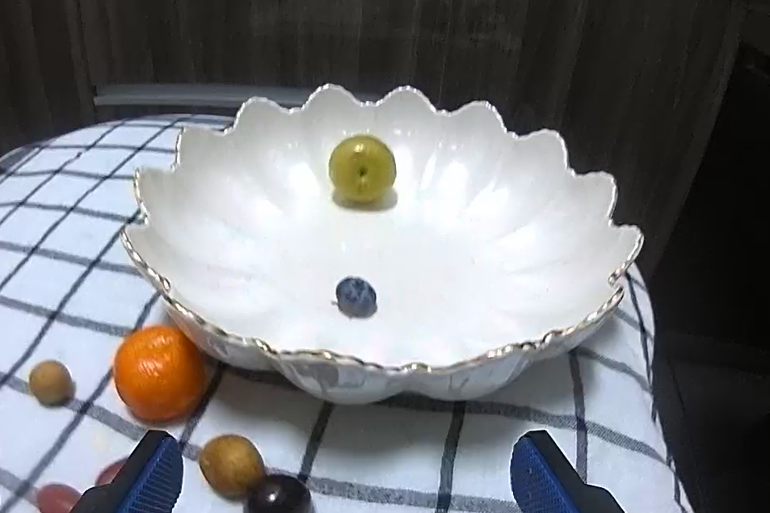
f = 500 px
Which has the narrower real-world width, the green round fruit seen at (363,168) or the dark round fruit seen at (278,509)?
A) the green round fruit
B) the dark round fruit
B)
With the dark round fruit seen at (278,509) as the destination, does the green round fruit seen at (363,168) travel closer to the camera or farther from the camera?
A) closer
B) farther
A)
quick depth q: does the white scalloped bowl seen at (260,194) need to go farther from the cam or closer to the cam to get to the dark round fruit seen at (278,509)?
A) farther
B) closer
B)
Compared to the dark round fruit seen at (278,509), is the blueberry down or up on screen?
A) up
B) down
A)
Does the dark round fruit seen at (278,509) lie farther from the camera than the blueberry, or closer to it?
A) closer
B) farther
A)
